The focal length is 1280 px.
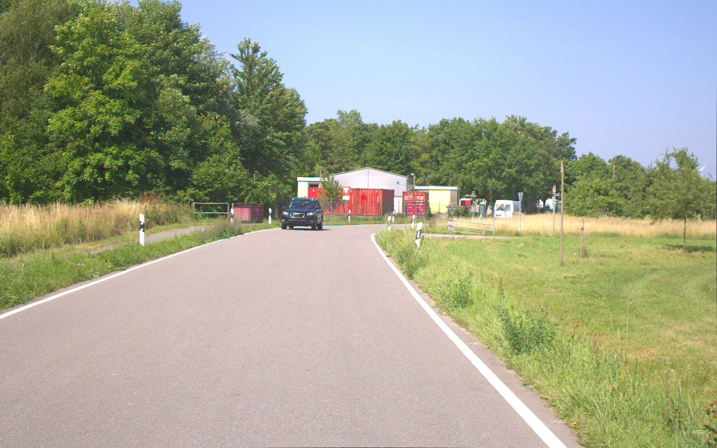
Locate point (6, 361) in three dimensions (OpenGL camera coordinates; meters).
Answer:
(-3.25, -1.31, -11.88)

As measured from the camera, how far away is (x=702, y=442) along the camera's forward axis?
715cm

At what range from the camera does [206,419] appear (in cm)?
887

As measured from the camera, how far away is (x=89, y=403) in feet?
31.4

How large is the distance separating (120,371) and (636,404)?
185 inches

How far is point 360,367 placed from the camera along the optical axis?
38.6 ft

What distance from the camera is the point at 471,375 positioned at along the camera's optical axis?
11.5 m

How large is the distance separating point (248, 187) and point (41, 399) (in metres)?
68.6

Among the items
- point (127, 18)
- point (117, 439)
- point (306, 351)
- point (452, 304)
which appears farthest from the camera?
point (127, 18)

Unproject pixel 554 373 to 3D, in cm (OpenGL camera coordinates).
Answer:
(164, -126, -1053)

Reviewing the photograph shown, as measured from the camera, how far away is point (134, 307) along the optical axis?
17779mm

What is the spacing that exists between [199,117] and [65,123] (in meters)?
8.49

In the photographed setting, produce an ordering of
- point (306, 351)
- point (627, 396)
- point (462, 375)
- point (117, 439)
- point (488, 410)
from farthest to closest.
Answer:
point (306, 351), point (462, 375), point (488, 410), point (627, 396), point (117, 439)

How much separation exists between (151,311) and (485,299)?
4.44 meters

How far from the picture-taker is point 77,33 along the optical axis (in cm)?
7633

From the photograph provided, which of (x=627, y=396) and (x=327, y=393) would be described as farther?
(x=327, y=393)

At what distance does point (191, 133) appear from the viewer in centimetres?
7630

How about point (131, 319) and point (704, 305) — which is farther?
point (704, 305)

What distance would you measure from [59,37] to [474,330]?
222ft

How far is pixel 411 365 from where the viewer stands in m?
12.1

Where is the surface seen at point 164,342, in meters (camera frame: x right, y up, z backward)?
(-2.03, -1.29, -13.57)

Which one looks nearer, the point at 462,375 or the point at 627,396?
the point at 627,396

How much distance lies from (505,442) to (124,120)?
67.3m
